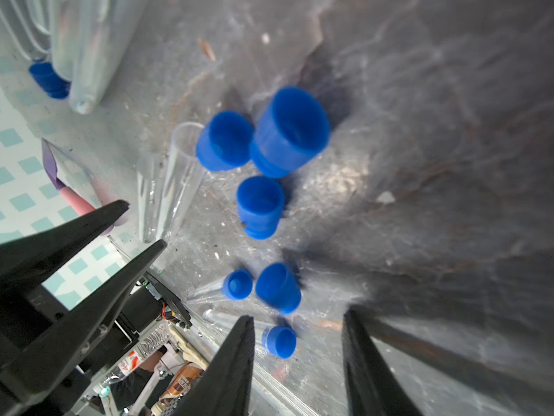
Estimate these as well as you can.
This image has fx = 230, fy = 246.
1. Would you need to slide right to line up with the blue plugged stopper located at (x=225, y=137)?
no
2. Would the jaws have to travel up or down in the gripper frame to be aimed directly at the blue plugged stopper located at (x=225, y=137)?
up
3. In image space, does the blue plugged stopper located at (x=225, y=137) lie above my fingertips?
yes
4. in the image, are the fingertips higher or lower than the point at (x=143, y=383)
higher
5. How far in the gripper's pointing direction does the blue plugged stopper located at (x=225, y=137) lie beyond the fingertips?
7 millimeters
